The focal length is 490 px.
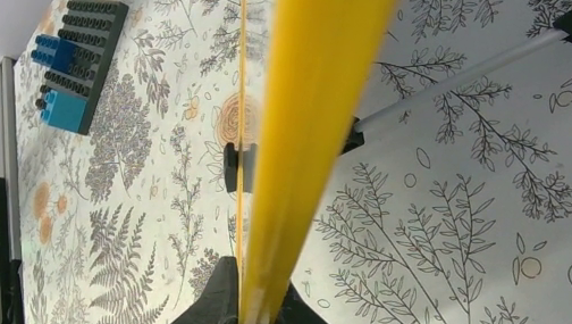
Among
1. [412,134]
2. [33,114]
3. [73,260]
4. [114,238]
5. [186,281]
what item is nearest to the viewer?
[412,134]

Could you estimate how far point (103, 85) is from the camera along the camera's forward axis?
1.495 feet

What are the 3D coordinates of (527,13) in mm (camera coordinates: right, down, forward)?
(97, -59, 209)

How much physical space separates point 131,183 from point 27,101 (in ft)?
0.982

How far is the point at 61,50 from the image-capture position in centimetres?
48.5

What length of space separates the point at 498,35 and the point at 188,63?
0.223m

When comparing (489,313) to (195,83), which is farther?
(195,83)

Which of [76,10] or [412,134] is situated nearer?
[412,134]

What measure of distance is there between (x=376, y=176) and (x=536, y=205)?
7.1 cm

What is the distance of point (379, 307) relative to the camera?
0.220 metres

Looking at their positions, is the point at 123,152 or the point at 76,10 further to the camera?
the point at 76,10

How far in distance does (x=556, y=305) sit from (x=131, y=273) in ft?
0.929

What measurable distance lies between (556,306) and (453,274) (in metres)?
0.039

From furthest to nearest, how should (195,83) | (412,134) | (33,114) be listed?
(33,114) → (195,83) → (412,134)

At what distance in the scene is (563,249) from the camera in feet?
0.586

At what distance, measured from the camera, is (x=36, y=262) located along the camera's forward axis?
47.8 cm

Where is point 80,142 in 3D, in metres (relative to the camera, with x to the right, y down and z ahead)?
(-0.200, -0.019, 0.466)

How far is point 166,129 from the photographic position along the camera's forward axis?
367 mm

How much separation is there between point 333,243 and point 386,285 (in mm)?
36

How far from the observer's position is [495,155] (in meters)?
0.203

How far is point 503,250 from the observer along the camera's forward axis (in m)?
0.192

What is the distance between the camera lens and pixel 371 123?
9.10 inches

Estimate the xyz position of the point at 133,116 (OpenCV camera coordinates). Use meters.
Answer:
(-0.128, -0.037, 0.406)
